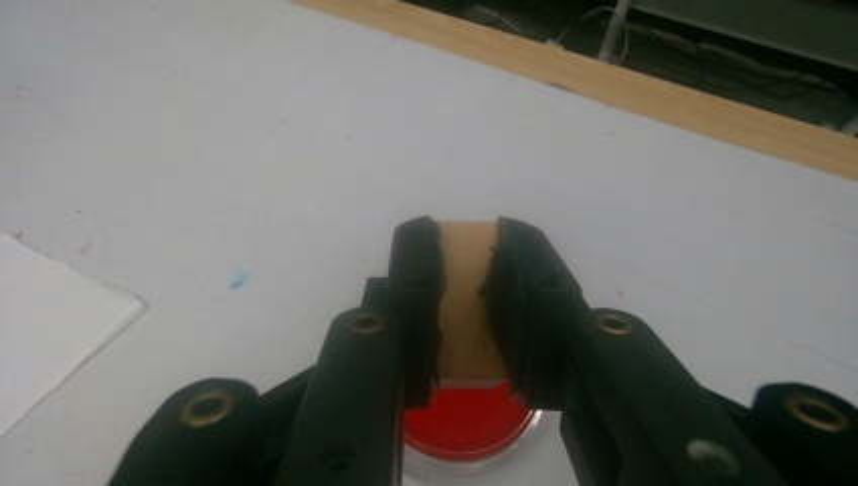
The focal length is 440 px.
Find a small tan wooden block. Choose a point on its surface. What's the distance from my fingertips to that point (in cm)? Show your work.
Where the fingertips would meet: at (463, 268), depth ≈ 11.2 cm
Small tan wooden block: at (468, 359), depth ≈ 8.8 cm
Ahead = object depth − fingertip depth = 8.8 − 11.2 = -2.4 cm
Right of the fingertips ≈ -0.1 cm
Down from the fingertips ≈ 1.7 cm
Total distance = √(ahead² + right² + down²) = √((-2.4)² + (-0.1)² + 1.7²) = 2.9 cm
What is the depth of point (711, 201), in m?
0.28
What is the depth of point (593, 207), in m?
0.28
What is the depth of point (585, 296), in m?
0.24
